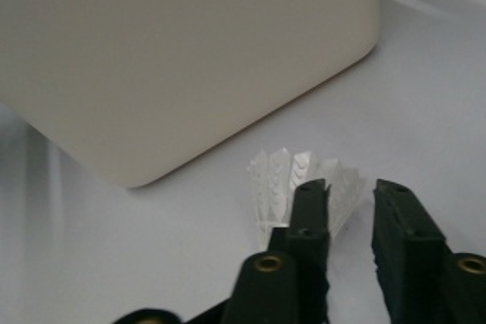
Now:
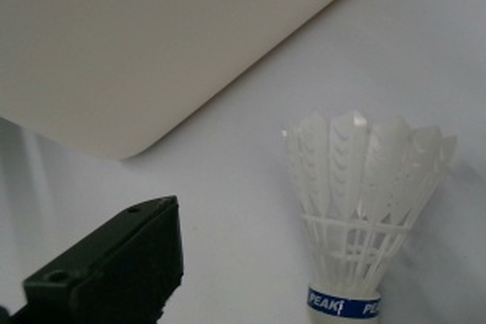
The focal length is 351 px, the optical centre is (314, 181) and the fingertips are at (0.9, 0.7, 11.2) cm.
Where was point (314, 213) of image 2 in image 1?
[260, 219]
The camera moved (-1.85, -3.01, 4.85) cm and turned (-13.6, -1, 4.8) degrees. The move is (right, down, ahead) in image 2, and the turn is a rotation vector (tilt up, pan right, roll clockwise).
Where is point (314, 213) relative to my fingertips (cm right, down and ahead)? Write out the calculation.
Match in image 1: (260, 219)
Lens distortion: small
Without the rotation = (260, 219) rotated by (13.6, 1, -4.8) degrees = (266, 140)
Shift in y = 140 - 213 = -73 px
Pixels from centre = 140 - 181 = -41 px
Depth = (focal length × move down - pixels from centre × move ahead) / shift = (351 × (-3.01) - (-41) × 4.85) / (-73) = (-1056.51 - (-198.85)) / (-73) = -857.66 / (-73) = 11.7 cm
Right of the camera = (x - centre x) × depth / focal length = (314 - 314) × 11.7 / 351 = 0.0 cm
Down from the camera = (y - centre y) × depth / focal length = (213 - 181) × 11.7 / 351 = 1.1 cm
From the fingertips = (right, down, depth) - fingertips = (0.0, 1.1, 11.7) - (0.9, 0.7, 11.2) = (-0.9, 0.4, 0.5) cm
If I closed now, would that point be between the fingertips? yes
